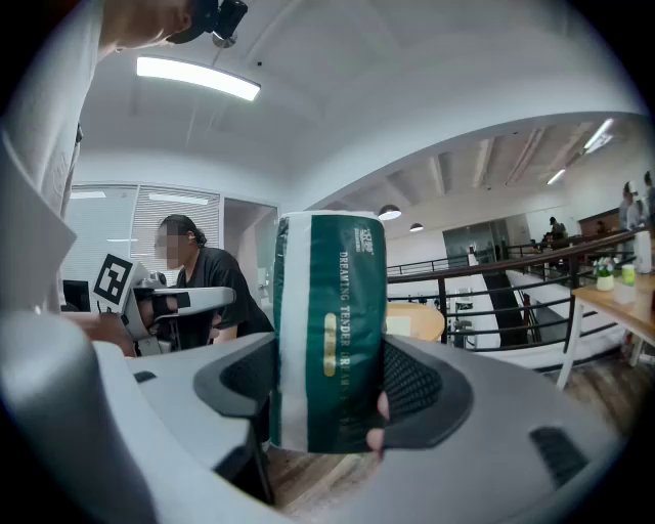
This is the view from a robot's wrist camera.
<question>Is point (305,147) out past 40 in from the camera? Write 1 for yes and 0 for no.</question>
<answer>1</answer>
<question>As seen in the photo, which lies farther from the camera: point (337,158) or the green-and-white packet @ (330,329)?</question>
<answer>Point (337,158).</answer>
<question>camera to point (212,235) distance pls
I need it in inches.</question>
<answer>60.5 in.</answer>
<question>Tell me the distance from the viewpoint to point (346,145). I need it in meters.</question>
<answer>1.602 m.</answer>
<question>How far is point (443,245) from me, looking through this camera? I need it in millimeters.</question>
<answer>4801 mm.</answer>
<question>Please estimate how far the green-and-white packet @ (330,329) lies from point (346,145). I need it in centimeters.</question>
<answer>208.9 cm.</answer>
